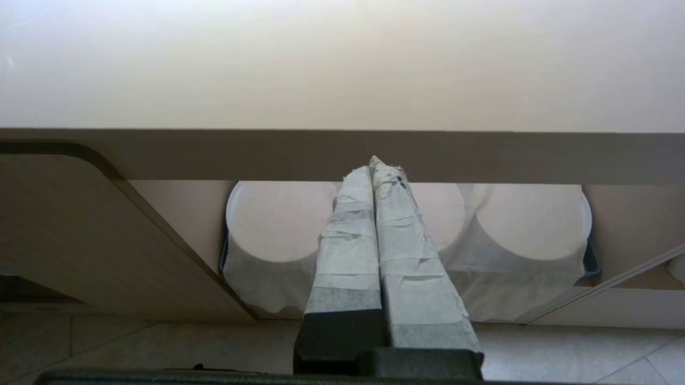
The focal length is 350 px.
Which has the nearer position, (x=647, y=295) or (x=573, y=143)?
(x=573, y=143)

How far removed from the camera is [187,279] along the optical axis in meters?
0.693

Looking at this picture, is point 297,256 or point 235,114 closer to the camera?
point 235,114

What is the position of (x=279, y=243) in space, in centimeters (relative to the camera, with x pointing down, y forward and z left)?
(9.8, 69.3, 12.9)

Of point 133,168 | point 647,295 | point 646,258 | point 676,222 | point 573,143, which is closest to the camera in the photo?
point 573,143

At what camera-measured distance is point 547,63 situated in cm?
33.8

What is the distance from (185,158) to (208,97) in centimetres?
6.9

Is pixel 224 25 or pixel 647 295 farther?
pixel 647 295

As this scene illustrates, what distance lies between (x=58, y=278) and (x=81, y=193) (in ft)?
1.460

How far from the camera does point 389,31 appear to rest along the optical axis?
1.230 feet

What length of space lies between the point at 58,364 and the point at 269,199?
89.7 centimetres

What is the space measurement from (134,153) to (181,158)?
46 millimetres

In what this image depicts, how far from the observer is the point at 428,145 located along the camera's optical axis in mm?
320

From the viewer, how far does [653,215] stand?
0.604 metres

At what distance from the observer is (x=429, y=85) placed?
0.330 metres

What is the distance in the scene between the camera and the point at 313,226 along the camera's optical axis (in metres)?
0.715

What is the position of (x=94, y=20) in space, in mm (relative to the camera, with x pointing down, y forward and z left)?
(-204, 391, 288)

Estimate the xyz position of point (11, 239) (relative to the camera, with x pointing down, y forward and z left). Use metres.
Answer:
(0.068, 0.522, 0.512)

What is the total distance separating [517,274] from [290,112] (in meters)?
0.615

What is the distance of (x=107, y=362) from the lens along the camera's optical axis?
1.020m

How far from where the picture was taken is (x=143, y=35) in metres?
0.376

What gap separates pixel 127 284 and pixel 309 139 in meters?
0.645

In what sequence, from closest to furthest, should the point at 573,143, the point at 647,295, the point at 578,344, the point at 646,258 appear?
the point at 573,143 → the point at 646,258 → the point at 647,295 → the point at 578,344
